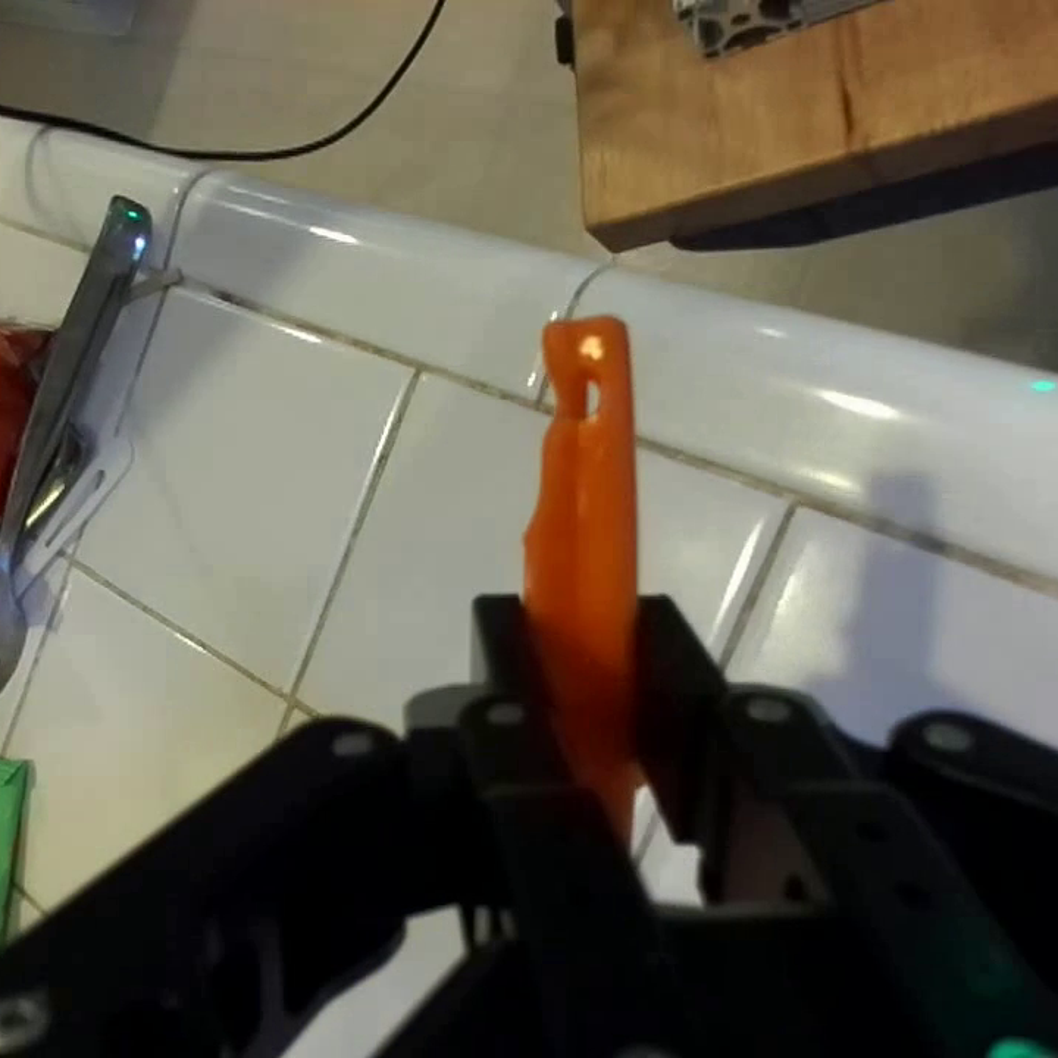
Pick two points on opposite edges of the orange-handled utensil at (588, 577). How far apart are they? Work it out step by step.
Actual size ≈ 1.6 cm
Opposite edges: (524, 578), (636, 577)
Apparent size = √((636 − 524)² + (578 − 577)²) = 112 px
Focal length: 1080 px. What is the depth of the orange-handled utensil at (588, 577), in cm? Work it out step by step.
Distance from the camera = focal length × actual size / apparent size = 1080 × 1.6 / 112 = 15.4 cm
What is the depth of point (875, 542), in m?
0.234
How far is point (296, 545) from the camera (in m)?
0.326
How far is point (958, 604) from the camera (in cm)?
22.4
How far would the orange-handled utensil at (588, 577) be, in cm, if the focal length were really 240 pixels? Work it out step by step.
Distance from the camera = focal length × actual size / apparent size = 240 × 1.6 / 112 = 3.4 cm
